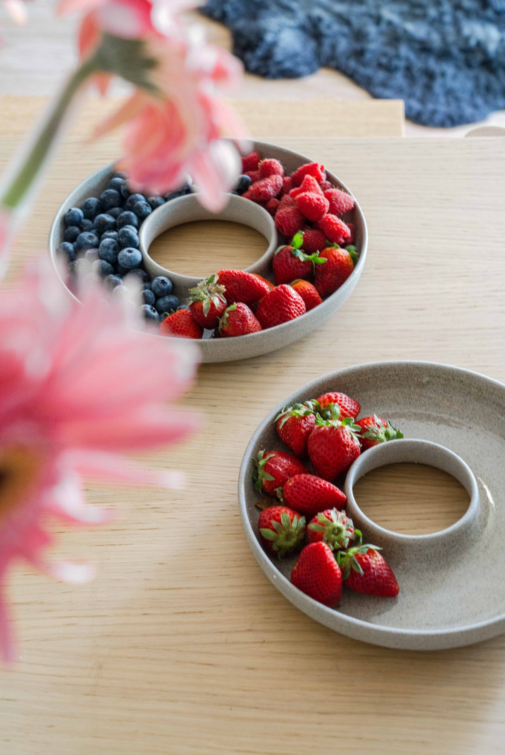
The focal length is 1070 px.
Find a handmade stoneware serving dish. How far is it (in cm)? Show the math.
Pixel: (262, 266)
Edge pixels: (65, 201), (350, 293)
Apparent size = √((350 − 65)² + (293 − 201)²) = 299 px
True size ≈ 24.6 cm
Depth = focal length × true size ÷ apparent size = 1070 × 24.6 ÷ 299 = 88.0 cm
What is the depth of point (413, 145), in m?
1.002
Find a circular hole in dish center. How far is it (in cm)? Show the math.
Pixel: (208, 248)
Edge pixels: (149, 250), (266, 243)
Apparent size = √((266 − 149)² + (250 − 243)²) = 117 px
True size ≈ 10.1 cm
Depth = focal length × true size ÷ apparent size = 1070 × 10.1 ÷ 117 = 92.4 cm
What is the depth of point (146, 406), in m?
0.407
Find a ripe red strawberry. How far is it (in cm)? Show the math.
Pixel: (333, 444)
Edge pixels: (327, 478), (338, 407)
Apparent size = √((338 − 327)² + (478 − 407)²) = 72 px
True size ≈ 4.8 cm
Depth = focal length × true size ÷ apparent size = 1070 × 4.8 ÷ 72 = 71.3 cm
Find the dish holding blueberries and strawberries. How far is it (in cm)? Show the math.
Pixel: (229, 287)
Edge pixels: (59, 256), (354, 247)
Apparent size = √((354 − 59)² + (256 − 247)²) = 295 px
True size ≈ 23.7 cm
Depth = focal length × true size ÷ apparent size = 1070 × 23.7 ÷ 295 = 86.0 cm
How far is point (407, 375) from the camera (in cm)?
76.8
